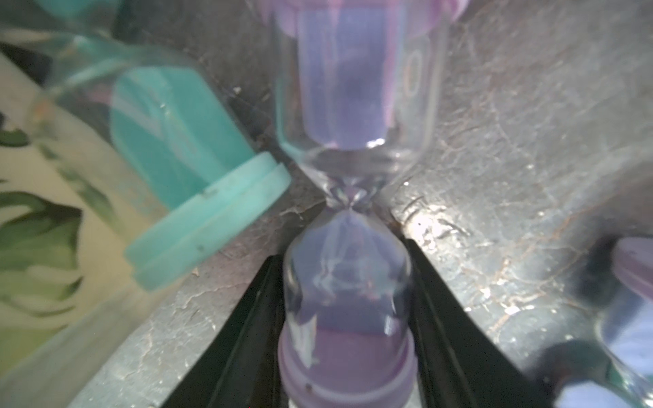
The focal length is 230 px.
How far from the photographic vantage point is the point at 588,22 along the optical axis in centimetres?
8.4

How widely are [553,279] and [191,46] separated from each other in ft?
0.528

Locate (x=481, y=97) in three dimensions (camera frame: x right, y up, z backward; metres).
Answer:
(0.057, 0.035, -0.085)

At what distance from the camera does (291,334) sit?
7.6cm

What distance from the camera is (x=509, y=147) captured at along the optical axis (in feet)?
0.285

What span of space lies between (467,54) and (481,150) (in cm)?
3.3

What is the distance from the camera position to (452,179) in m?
0.087

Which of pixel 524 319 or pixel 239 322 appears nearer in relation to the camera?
pixel 239 322

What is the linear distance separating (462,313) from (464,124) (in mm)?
62

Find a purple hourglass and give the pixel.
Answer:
(347, 293)

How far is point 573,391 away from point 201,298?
0.521 feet

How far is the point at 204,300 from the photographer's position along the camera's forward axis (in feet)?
0.299

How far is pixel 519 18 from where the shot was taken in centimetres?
8.3

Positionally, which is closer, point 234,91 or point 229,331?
point 229,331

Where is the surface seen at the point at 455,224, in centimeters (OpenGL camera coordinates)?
(5.0, -1.0, -8.9)

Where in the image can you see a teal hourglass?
(184, 141)

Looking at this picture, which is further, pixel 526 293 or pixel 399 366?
pixel 526 293

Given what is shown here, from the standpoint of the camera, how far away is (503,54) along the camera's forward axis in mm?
83

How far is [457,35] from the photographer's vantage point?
0.269 feet
